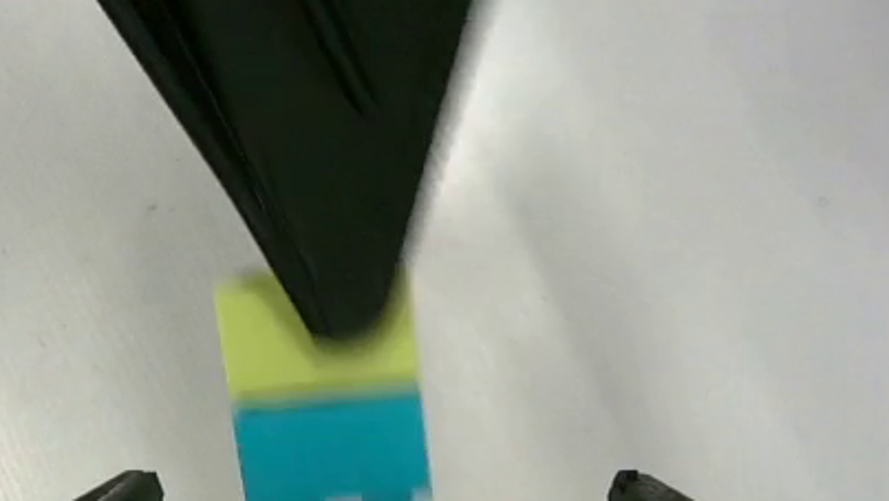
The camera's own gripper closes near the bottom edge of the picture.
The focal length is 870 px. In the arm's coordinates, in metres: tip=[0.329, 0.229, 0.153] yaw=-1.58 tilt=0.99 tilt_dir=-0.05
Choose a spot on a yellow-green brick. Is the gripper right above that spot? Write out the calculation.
Yellow-green brick: pixel (272, 356)
Where the gripper would land: (381, 491)
Offset right in the image: about -0.018 m
Offset up in the image: about 0.021 m
Image right, in the arm's axes = (cos(yaw), sin(yaw)) = (cos(-1.58), sin(-1.58)) = (-0.009, -1.000)
Image up, in the arm's axes = (-sin(yaw), cos(yaw)) = (1.000, -0.009)
Move = offset right * image right + offset up * image up = -0.018 * (-0.009, -1.000) + 0.021 * (1.000, -0.009) = (0.021, 0.018) m
Goal = tip + move = (0.329, 0.229) + (0.021, 0.018) = (0.350, 0.247) m
Length of the move = sqrt(0.021^2 + 0.018^2) = 0.028 m
Lined up (within 0.02 m)? 0.028 >= 0.02, so no
